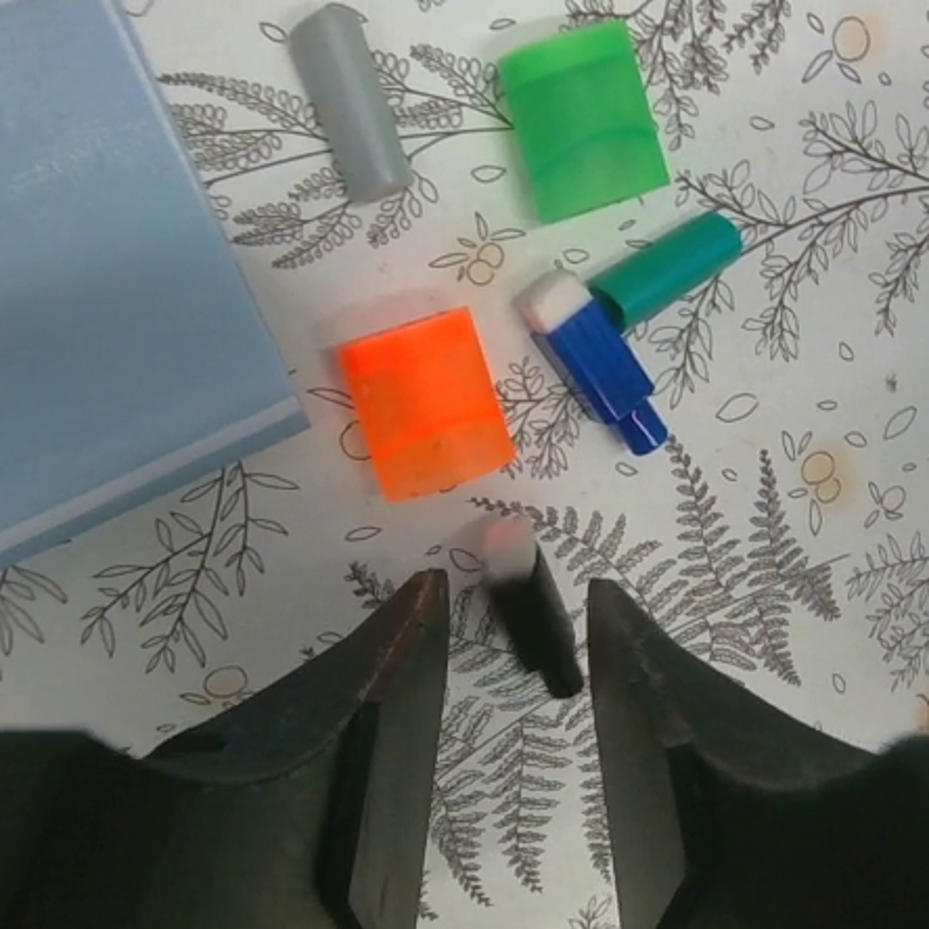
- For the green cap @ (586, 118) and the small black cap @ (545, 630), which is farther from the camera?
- the small black cap
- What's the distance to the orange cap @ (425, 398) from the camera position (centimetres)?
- About 15.1 centimetres.
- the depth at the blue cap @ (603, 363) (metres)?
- Roughly 0.161 metres from the viewpoint.
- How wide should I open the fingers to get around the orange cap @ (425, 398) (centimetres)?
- 2.5 centimetres, roughly.
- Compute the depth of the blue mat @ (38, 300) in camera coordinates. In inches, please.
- It's 5.4 inches away.
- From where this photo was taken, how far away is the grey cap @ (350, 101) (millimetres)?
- About 142 millimetres.
